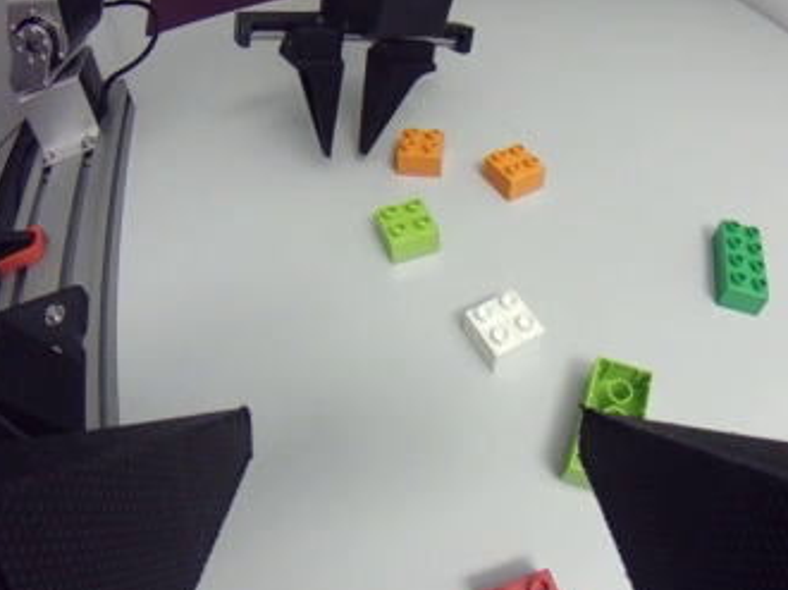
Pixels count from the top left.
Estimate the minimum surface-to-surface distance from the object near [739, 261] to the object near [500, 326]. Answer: roughly 12.5 cm
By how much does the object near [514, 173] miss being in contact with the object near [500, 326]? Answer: roughly 9.5 cm
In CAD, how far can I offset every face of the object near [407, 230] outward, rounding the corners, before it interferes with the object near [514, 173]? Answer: roughly 6.1 cm
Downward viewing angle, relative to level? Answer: roughly 52°
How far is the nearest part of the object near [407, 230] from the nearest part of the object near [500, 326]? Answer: roughly 5.6 cm
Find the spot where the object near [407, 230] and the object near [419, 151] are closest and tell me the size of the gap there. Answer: roughly 5.2 cm
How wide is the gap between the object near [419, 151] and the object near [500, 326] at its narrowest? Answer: roughly 12.5 cm
